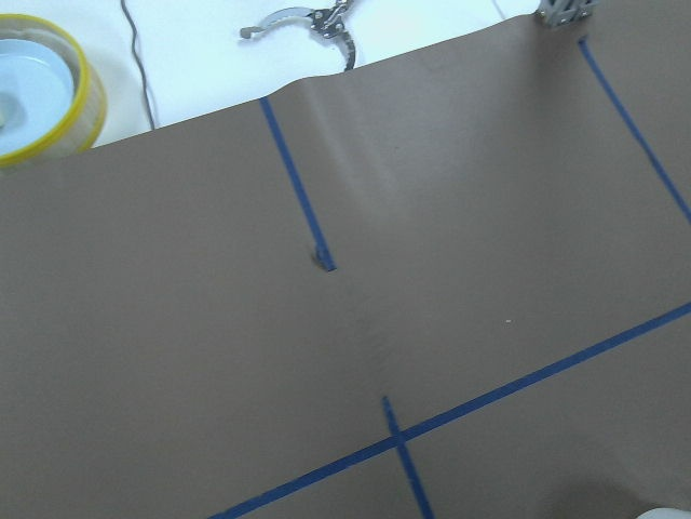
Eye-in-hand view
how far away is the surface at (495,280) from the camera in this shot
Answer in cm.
52.4 cm.

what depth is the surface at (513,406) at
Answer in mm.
486 mm.

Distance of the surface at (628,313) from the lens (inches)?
20.5 in.

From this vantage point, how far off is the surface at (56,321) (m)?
0.484 m.

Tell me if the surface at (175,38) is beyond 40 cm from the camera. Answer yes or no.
Yes.

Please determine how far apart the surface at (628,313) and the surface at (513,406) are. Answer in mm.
162 mm.

